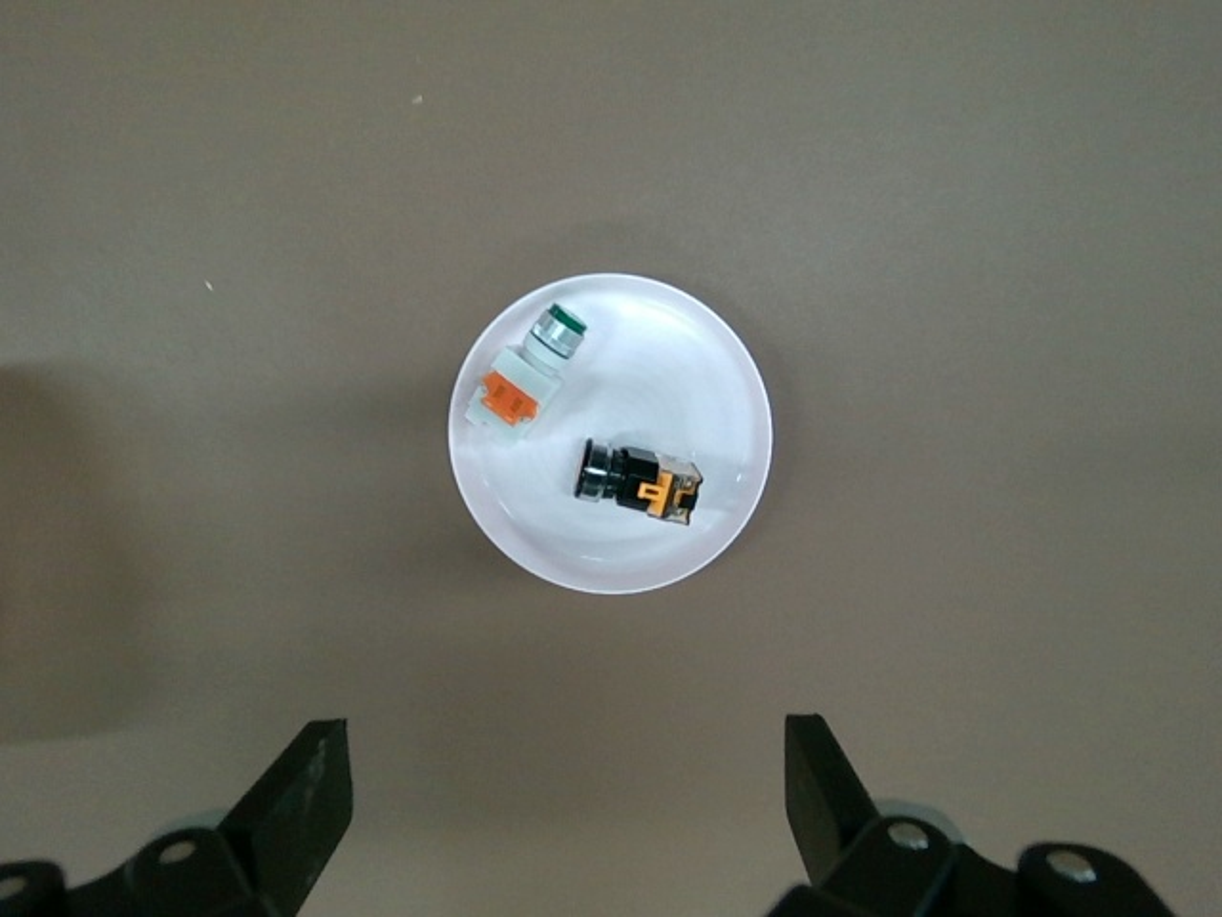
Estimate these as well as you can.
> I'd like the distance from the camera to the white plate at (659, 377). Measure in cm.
The white plate at (659, 377) has a depth from the camera of 42.5 centimetres.
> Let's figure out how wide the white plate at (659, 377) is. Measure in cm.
The white plate at (659, 377) measures 18.4 centimetres across.
